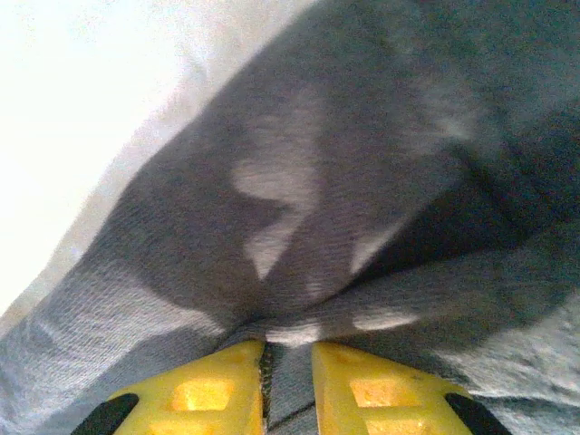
- depth at the spot at pixel column 241, row 297: 8.8 cm
- Euclidean distance the spot at pixel column 517, row 166 to the spot at pixel column 133, row 286: 9.0 cm
- camera-to-spot at pixel column 157, row 207 distance: 8.1 cm
